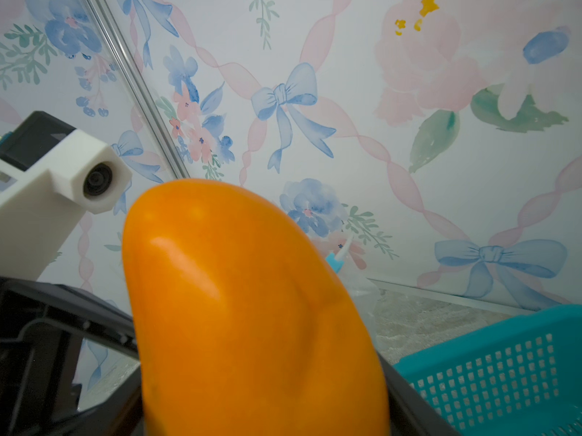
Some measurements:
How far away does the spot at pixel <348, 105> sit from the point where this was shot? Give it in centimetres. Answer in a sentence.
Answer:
Relative to the camera, the spot at pixel <348, 105> sits at a depth of 39.9 centimetres.
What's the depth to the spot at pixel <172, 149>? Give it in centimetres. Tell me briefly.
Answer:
The spot at pixel <172, 149> sits 67.1 centimetres from the camera.
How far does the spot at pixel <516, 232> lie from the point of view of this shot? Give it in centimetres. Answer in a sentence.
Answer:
The spot at pixel <516, 232> appears at a camera distance of 37.8 centimetres.
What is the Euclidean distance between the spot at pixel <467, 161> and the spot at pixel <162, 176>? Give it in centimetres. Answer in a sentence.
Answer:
The estimated distance from the spot at pixel <162, 176> to the spot at pixel <467, 161> is 68.8 centimetres.
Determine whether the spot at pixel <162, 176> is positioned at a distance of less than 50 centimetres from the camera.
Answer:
no
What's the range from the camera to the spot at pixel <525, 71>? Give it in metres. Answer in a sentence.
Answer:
The distance between the lens and the spot at pixel <525, 71> is 0.296 metres.
